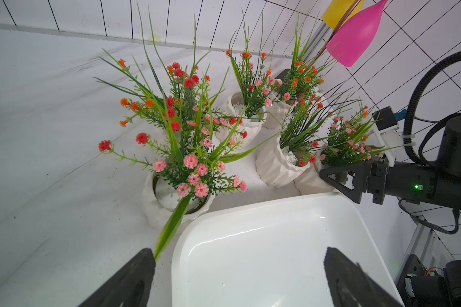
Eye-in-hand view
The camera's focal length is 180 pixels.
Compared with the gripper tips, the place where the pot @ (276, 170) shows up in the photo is higher.
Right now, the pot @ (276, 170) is 25.2 cm from the gripper tips.
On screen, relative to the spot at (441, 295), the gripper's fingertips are higher.
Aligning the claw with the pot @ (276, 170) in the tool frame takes 8.0 cm right and 8.5 cm down.
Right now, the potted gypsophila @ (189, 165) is 7.2 cm from the gripper tips.
